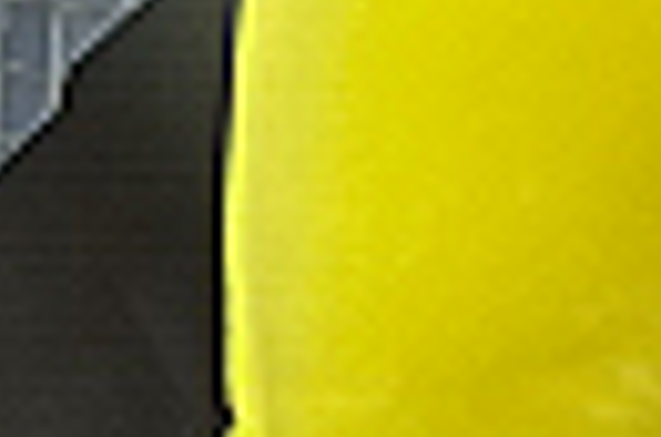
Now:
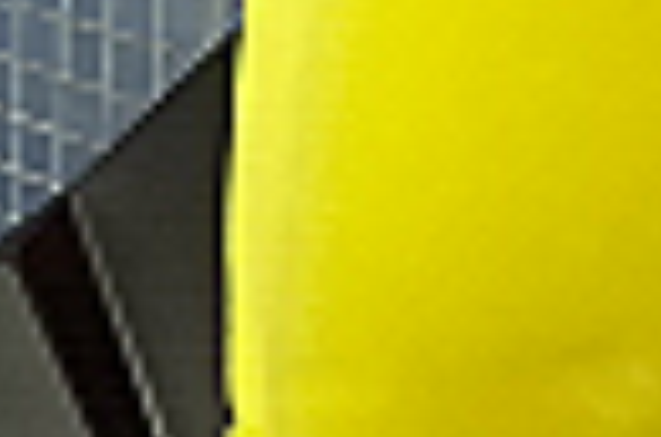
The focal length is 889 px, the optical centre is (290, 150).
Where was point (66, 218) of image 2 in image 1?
out of view
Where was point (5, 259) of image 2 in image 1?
out of view
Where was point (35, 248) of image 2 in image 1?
out of view
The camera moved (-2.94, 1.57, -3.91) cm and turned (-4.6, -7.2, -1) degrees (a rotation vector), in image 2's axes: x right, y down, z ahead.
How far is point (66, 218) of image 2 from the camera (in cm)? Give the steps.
Same point in image 1: out of view, so can't triangulate
Depth ≈ 47.5 cm
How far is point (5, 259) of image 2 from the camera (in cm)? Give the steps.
Same point in image 1: out of view, so can't triangulate
Depth ≈ 45.5 cm
